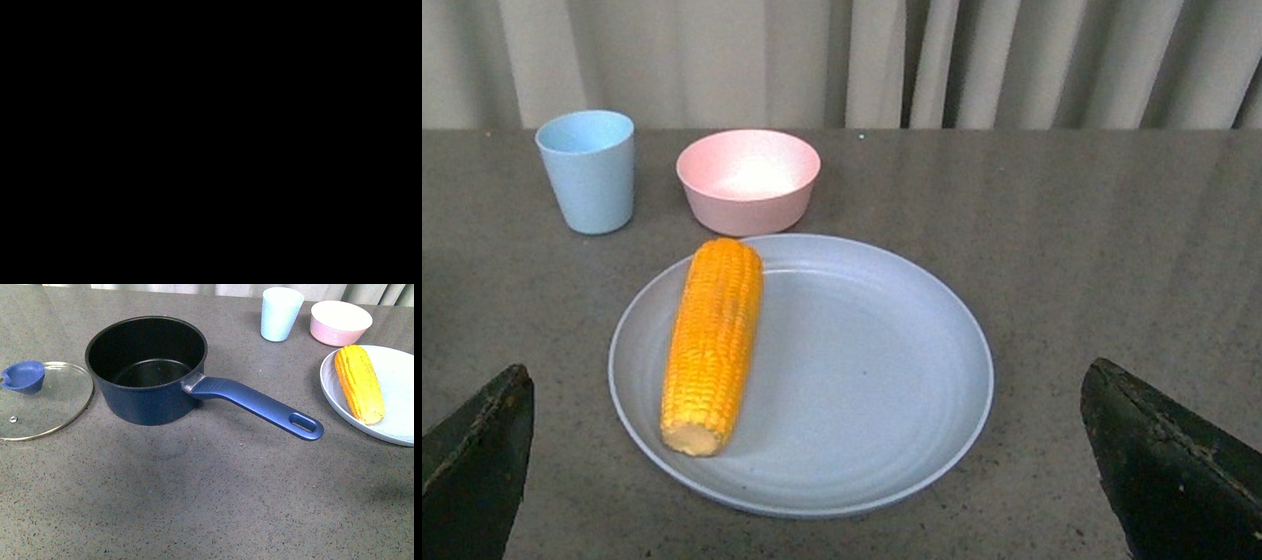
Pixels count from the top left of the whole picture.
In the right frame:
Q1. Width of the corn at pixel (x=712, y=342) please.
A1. 4.8 centimeters

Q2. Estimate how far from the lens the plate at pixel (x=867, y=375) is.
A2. 40.9 centimeters

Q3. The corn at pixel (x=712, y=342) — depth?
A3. 37.6 centimeters

